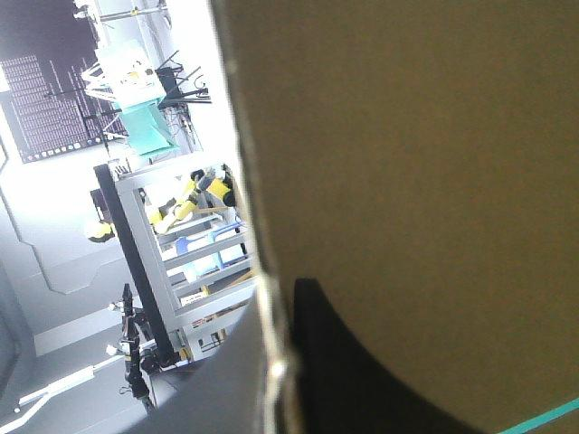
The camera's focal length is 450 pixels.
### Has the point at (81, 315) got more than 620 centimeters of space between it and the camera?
no

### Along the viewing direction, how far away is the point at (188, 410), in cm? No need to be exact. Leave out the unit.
6

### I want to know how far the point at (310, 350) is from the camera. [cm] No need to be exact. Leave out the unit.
8

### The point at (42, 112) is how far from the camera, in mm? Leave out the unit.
3933

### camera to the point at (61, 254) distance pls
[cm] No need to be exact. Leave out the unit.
427

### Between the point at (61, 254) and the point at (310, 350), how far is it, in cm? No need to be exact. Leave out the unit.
472

